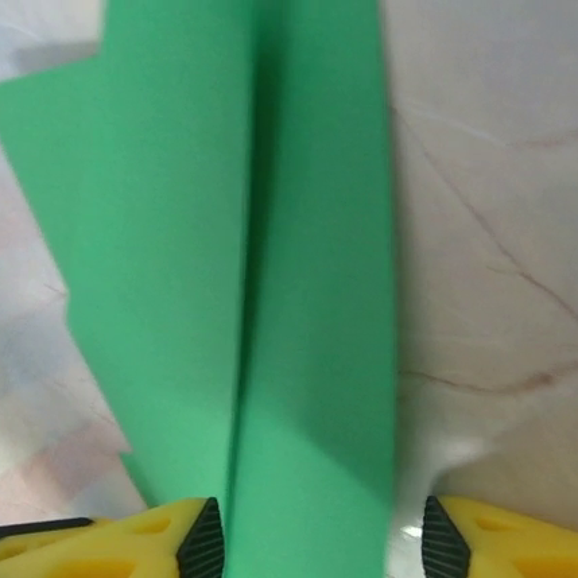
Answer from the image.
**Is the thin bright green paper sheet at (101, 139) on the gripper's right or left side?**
Left.

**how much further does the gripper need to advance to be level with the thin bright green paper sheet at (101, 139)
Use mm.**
39 mm.

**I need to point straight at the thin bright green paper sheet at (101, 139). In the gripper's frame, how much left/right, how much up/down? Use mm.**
Left 42 mm and up 60 mm.

